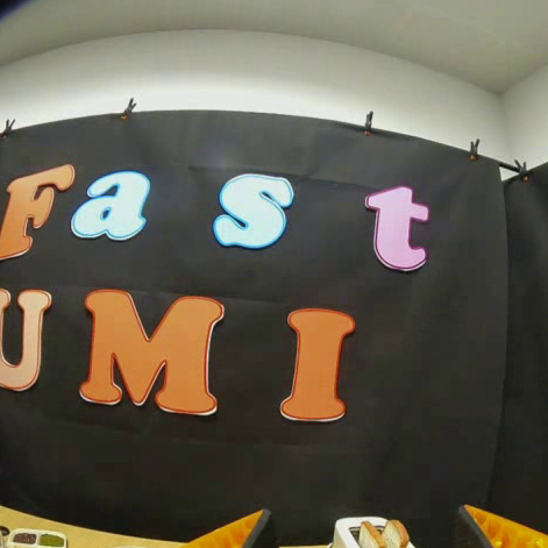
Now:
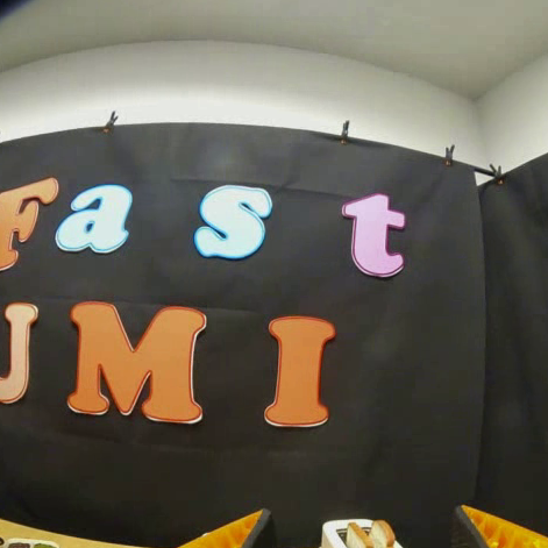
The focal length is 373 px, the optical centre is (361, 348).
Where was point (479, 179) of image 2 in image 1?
[504, 175]
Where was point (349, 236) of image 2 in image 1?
[372, 228]
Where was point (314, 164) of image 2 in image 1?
[337, 155]
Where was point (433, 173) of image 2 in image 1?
[457, 167]
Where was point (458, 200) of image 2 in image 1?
[483, 195]
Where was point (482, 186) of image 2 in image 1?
[507, 182]
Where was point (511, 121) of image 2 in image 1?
[535, 117]
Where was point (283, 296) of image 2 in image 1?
[303, 287]
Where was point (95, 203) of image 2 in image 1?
[112, 189]
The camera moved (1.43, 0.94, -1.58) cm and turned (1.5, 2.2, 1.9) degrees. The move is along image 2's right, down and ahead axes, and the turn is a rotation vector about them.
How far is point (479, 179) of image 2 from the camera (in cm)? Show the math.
In image 1: (504, 175)
Lens distortion: too large to triangulate
Depth ≈ 128.8 cm
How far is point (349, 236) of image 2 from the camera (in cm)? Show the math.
In image 1: (372, 228)
Lens distortion: too large to triangulate
Depth ≈ 101.5 cm
